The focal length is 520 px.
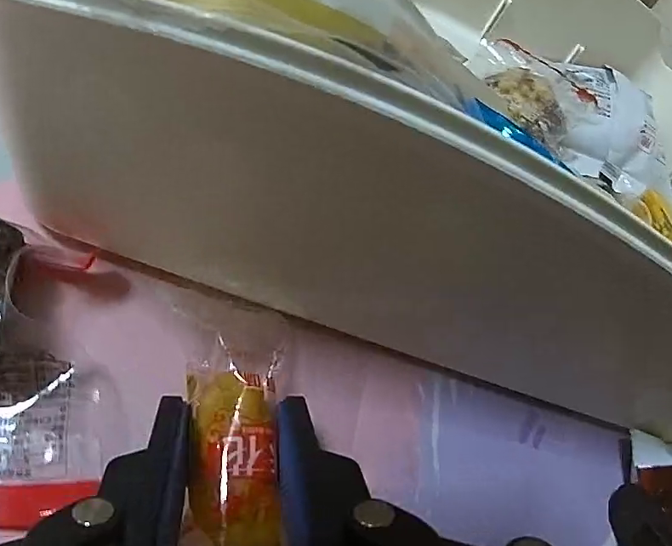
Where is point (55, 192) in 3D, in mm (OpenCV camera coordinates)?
(-65, -19, 109)

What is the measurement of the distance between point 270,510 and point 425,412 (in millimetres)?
66

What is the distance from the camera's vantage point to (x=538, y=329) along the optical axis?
0.128m

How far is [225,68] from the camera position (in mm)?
73

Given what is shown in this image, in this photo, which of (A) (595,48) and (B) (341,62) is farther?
(A) (595,48)

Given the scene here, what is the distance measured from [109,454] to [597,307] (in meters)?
0.121

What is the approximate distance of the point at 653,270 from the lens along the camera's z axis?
3.82 inches

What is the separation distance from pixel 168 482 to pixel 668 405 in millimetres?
169

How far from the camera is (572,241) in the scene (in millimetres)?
96

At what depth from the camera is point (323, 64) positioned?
0.073 meters

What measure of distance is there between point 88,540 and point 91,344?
68mm

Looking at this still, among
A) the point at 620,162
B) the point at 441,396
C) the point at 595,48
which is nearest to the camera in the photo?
the point at 441,396

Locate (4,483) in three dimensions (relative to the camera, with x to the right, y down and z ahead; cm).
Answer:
(-7.4, 5.0, 9.6)

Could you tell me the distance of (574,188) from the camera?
0.086m

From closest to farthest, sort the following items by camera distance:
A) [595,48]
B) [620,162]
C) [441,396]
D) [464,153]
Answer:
[464,153]
[441,396]
[620,162]
[595,48]

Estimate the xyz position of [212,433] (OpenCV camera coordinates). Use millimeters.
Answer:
(-27, 36, 111)

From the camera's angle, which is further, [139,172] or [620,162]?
[620,162]

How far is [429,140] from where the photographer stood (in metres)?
0.080

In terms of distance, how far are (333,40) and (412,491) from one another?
0.119 meters

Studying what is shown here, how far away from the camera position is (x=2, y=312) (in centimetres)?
9.9

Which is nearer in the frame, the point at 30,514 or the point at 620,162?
the point at 30,514

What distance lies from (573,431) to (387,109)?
6.08 inches

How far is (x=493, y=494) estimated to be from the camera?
0.496 ft
